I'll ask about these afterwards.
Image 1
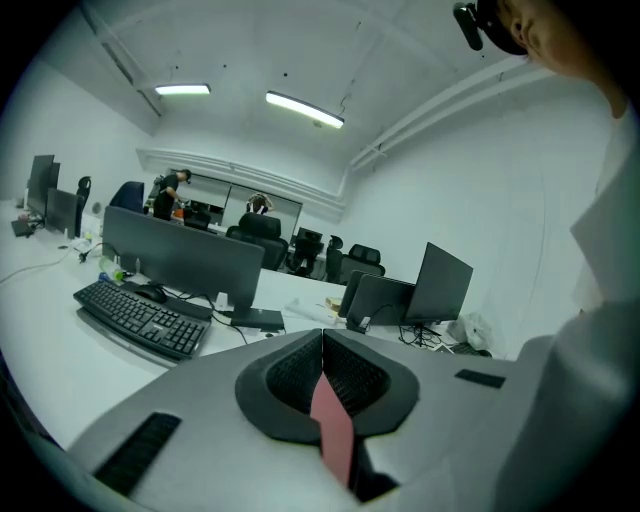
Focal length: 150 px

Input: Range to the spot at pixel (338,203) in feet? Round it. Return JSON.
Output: {"value_ft": 11}
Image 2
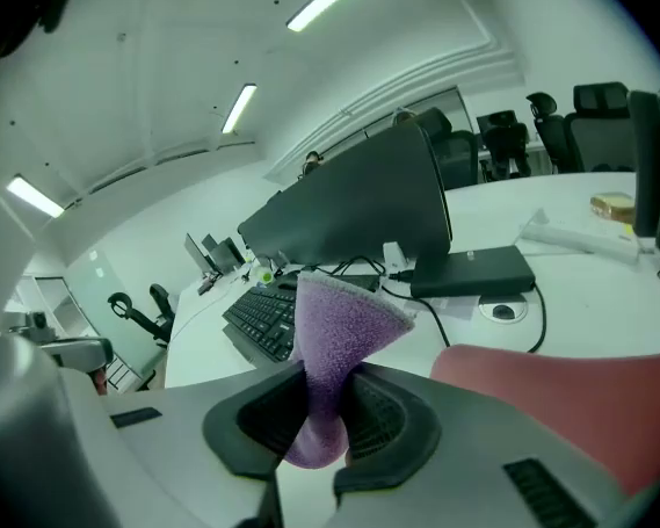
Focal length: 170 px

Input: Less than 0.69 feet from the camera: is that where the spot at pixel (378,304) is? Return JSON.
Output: {"value": true}
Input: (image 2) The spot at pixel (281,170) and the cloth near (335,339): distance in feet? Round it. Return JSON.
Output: {"value_ft": 16}
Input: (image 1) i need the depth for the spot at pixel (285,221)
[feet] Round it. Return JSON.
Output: {"value_ft": 12}
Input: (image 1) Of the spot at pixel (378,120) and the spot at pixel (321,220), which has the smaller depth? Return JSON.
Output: {"value": "spot at pixel (378,120)"}
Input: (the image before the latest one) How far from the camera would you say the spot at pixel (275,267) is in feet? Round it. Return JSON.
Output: {"value_ft": 4}
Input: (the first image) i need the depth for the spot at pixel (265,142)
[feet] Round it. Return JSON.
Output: {"value_ft": 9}
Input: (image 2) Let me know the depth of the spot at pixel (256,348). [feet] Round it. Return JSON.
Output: {"value_ft": 1}
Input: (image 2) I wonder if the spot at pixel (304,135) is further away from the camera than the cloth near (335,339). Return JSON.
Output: {"value": true}
